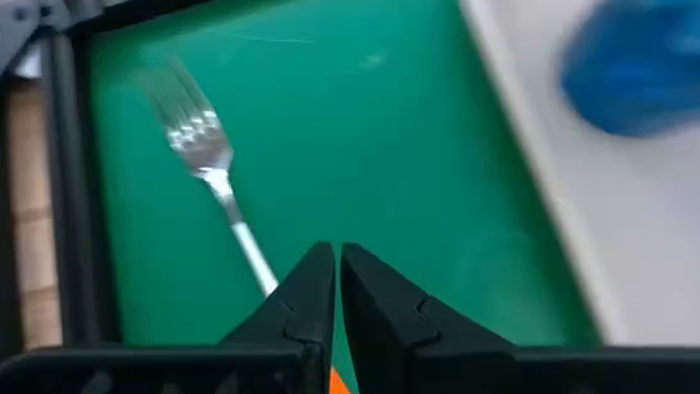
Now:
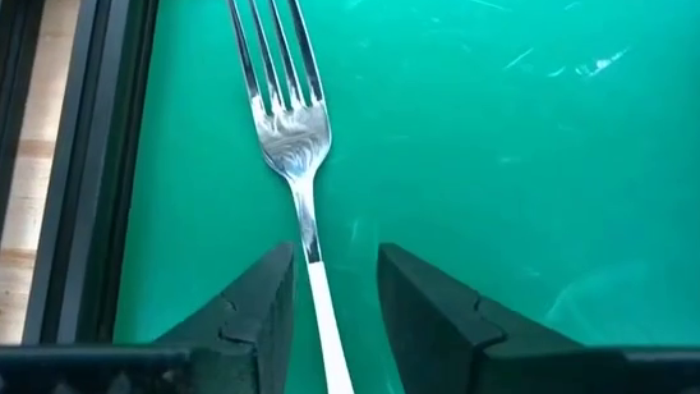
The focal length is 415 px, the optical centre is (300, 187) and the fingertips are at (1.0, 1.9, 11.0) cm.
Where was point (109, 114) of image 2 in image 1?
[82, 175]
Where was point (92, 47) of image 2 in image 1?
[58, 134]
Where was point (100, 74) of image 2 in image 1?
[70, 150]
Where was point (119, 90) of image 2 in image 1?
[84, 156]
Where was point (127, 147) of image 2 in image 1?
[94, 192]
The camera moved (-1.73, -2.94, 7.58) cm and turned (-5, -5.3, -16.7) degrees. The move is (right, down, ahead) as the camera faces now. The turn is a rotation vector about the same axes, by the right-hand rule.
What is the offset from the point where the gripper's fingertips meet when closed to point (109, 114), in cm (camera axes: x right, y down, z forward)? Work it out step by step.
Match in image 1: (82, 175)
Lens distortion: small
Corrected for the turn = (82, 175) rotated by (5, 5.3, 16.7) degrees = (143, 85)
Disparity in x = 143 - 109 = 34 px
Pixels from centre = 143 - 300 = -157 px
Depth = (focal length × move right - pixels from centre × move ahead) / disparity = (415 × (-1.73) - (-157) × 7.58) / 34 = (-717.95 - (-1190.06)) / 34 = 472.11 / 34 = 13.9 cm
Right of the camera = (x - centre x) × depth / focal length = (109 - 300) × 13.9 / 415 = -6.4 cm
Down from the camera = (y - centre y) × depth / focal length = (114 - 187) × 13.9 / 415 = -2.4 cm
From the fingertips = (right, down, depth) - fingertips = (-6.4, -2.4, 13.9) - (1.0, 1.9, 11.0) = (-7.4, -4.3, 2.9) cm
If I closed now, would that point be between the fingertips? no
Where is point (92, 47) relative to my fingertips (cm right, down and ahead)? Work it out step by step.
Match in image 1: (58, 134)
Lens distortion: small
Corrected for the turn = (58, 134) rotated by (5, 5.3, 16.7) degrees = (131, 40)
Disparity in x = 131 - 92 = 39 px
Pixels from centre = 131 - 300 = -169 px
Depth = (focal length × move right - pixels from centre × move ahead) / disparity = (415 × (-1.73) - (-169) × 7.58) / 39 = (-717.95 - (-1281.02)) / 39 = 563.07 / 39 = 14.4 cm
Right of the camera = (x - centre x) × depth / focal length = (92 - 300) × 14.4 / 415 = -7.2 cm
Down from the camera = (y - centre y) × depth / focal length = (47 - 187) × 14.4 / 415 = -4.9 cm
From the fingertips = (right, down, depth) - fingertips = (-7.2, -4.9, 14.4) - (1.0, 1.9, 11.0) = (-8.2, -6.8, 3.4) cm
If I closed now, would that point be between the fingertips? no
